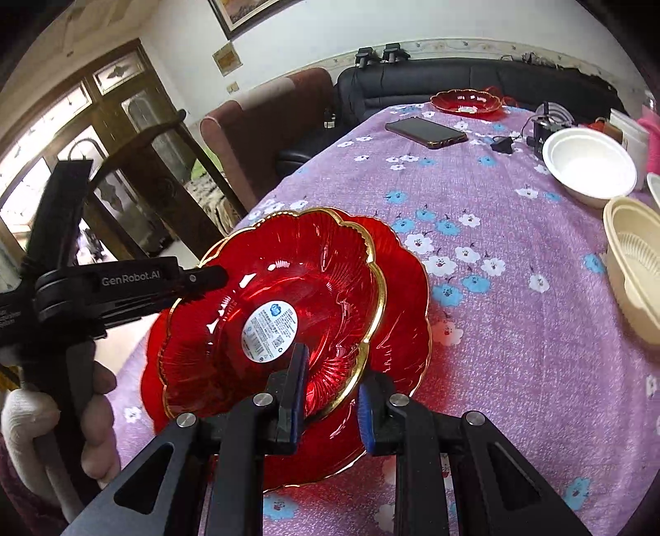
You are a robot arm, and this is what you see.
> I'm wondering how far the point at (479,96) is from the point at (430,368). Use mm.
602 millimeters
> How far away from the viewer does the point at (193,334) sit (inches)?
6.5 inches
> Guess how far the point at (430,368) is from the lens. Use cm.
13.6 centimeters
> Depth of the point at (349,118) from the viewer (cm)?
128.0 centimeters
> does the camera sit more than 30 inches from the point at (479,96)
no
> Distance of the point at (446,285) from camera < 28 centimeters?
yes
